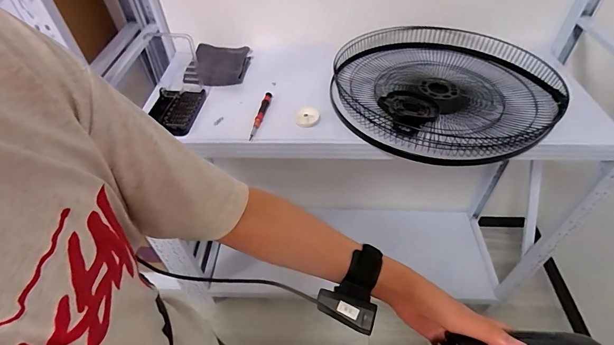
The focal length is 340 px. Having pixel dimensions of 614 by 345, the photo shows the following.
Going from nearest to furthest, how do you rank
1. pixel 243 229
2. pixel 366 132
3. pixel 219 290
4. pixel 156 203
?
1. pixel 156 203
2. pixel 243 229
3. pixel 366 132
4. pixel 219 290

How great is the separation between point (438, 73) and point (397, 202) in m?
0.78

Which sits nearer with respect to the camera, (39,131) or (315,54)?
(39,131)

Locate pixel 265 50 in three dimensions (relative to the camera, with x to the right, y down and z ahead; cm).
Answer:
(-13.3, -39.3, 110.8)

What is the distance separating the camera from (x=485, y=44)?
98.3 centimetres

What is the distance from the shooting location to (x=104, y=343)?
0.25 meters

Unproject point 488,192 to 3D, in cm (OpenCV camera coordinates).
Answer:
(76.7, 8.6, 145.5)

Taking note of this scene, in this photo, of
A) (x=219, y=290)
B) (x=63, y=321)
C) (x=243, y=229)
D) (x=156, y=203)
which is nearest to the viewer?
(x=63, y=321)

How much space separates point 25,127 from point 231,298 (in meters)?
1.31

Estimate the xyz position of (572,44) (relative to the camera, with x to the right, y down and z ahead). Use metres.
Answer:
(0.796, -0.384, 1.033)

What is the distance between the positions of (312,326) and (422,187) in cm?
71.9

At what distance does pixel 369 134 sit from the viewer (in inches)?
28.90

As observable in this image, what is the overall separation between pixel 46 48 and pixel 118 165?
9.9 centimetres

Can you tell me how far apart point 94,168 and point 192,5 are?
976 millimetres

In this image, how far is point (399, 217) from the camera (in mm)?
1659

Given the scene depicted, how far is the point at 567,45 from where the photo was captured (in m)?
1.03

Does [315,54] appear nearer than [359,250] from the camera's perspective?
No

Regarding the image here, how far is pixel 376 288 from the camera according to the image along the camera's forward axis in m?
0.42

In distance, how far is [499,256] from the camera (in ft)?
5.20

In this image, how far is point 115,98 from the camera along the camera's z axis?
303 mm

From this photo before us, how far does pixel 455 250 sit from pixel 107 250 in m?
1.60

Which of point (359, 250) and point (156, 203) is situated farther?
point (359, 250)

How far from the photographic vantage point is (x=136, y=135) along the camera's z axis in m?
0.31
